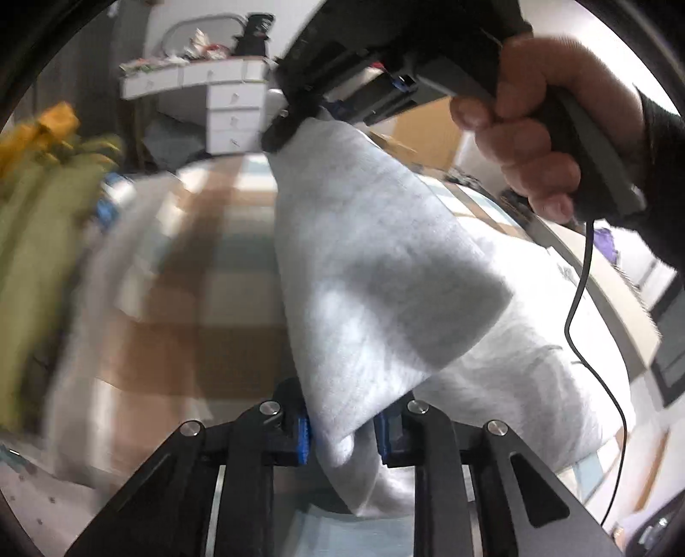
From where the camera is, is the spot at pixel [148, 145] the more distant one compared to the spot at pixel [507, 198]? no
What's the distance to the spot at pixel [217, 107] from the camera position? 1.029 meters
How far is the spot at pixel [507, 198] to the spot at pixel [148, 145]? 2.244 meters
